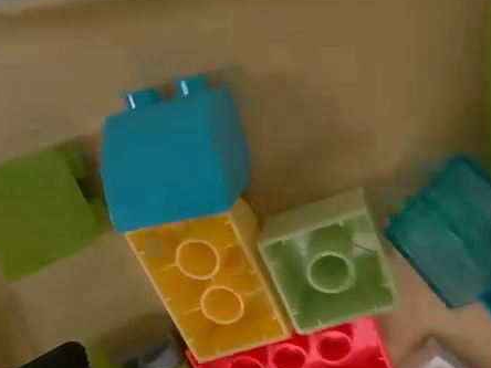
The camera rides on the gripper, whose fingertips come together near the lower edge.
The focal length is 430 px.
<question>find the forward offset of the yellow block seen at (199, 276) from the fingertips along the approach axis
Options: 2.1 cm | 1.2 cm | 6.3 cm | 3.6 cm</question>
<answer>3.6 cm</answer>
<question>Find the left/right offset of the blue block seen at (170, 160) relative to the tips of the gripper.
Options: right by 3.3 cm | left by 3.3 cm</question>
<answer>left by 3.3 cm</answer>
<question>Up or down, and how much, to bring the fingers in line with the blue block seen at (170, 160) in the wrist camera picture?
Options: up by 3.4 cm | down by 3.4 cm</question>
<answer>up by 3.4 cm</answer>
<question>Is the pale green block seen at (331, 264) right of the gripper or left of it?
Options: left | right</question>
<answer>right</answer>
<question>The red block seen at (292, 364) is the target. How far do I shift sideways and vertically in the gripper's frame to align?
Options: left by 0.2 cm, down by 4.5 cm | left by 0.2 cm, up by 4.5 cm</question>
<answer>left by 0.2 cm, down by 4.5 cm</answer>
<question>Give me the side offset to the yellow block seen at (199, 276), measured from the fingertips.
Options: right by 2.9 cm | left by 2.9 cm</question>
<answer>left by 2.9 cm</answer>
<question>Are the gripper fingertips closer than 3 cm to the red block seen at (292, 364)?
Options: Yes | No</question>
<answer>No</answer>
